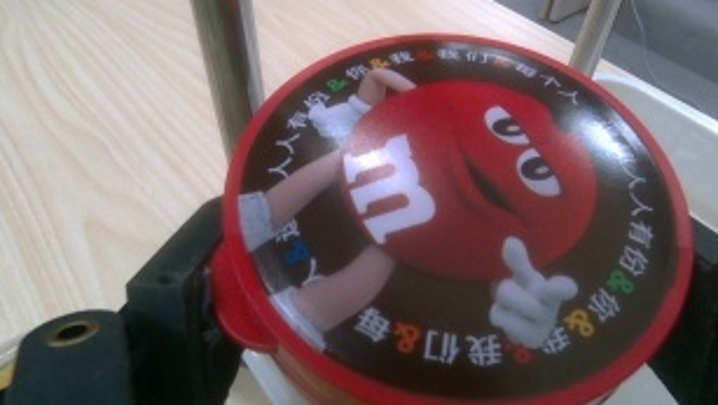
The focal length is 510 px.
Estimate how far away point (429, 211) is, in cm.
7.1
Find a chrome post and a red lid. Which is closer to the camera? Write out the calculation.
Chrome post: pixel (216, 19), depth ≈ 10.1 cm
Red lid: pixel (457, 221), depth ≈ 7.1 cm
Compare the depths: 7.1 < 10.1
Answer: red lid
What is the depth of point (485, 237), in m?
0.070
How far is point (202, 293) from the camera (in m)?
0.071
